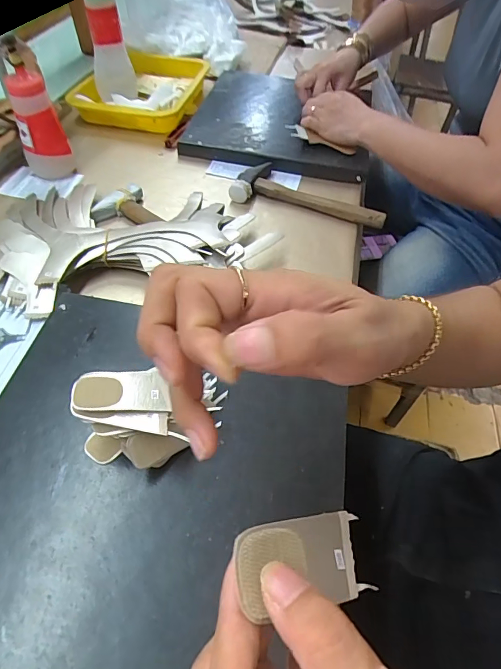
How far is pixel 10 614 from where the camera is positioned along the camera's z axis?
26.1 centimetres

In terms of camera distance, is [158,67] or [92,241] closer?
[92,241]

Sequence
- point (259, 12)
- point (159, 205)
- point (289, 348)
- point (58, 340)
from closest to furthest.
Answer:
point (289, 348), point (58, 340), point (159, 205), point (259, 12)

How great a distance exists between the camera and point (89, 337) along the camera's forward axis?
0.40 meters

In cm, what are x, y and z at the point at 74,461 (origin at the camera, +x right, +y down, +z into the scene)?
(-14.1, 10.1, 32.4)

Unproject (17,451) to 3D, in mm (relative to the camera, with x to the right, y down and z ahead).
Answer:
(-188, 94, 326)

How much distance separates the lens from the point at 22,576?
27.5cm

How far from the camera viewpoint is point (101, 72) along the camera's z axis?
682mm

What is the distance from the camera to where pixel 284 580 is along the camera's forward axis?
138 millimetres

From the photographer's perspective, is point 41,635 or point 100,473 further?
point 100,473

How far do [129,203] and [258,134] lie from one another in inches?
9.97

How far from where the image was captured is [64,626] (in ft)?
0.85

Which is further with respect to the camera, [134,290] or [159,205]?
[159,205]

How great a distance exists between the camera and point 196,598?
27.3cm

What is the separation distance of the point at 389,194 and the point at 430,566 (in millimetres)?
685

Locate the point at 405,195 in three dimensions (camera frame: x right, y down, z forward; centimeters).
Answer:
(30.9, -27.6, 80.6)

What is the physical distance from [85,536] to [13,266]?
0.30 meters

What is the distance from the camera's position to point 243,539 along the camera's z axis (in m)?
0.14

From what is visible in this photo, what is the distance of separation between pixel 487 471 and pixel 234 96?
699 mm

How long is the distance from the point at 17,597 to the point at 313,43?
1185 millimetres

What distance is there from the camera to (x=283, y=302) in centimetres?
15.6

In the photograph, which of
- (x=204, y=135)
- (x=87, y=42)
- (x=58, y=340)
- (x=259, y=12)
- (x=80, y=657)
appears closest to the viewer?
(x=80, y=657)

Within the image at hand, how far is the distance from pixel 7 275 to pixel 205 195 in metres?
0.28
